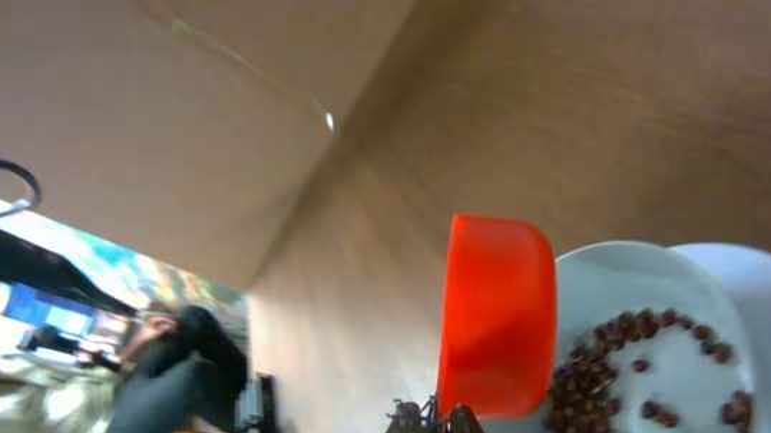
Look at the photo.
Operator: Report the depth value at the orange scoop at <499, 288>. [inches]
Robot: Approx. 4.3 in.
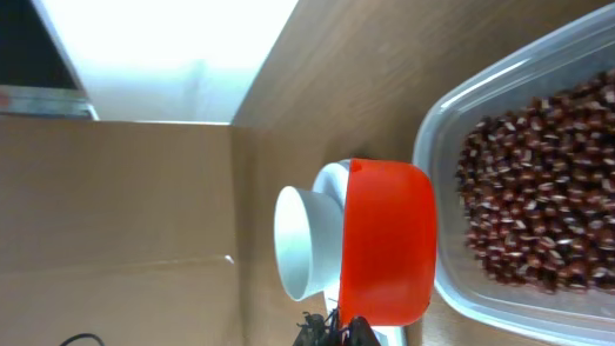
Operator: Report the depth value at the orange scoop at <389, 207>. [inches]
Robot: Approx. 4.3 in.
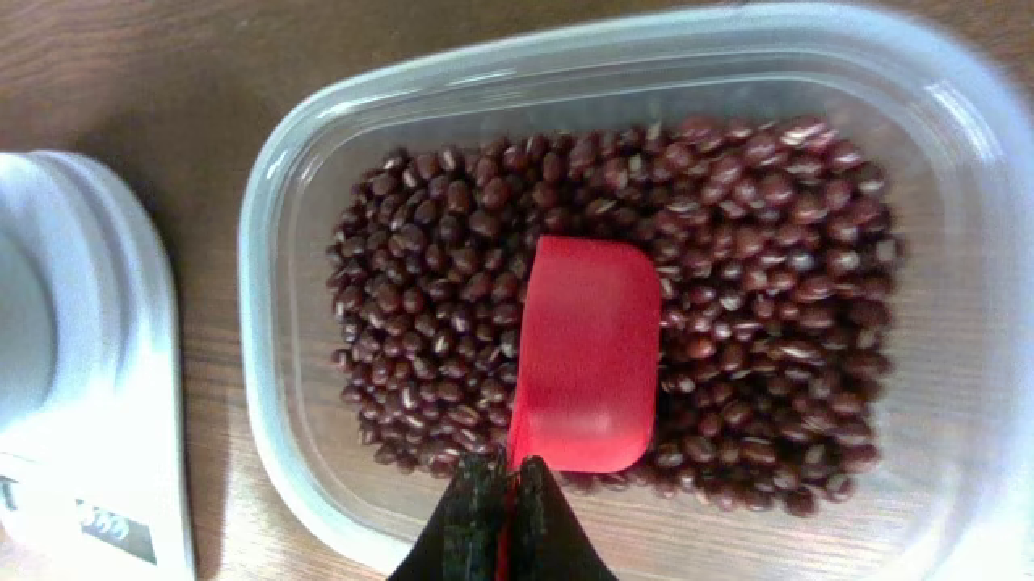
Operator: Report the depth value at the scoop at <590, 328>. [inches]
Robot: Approx. 4.3 in.
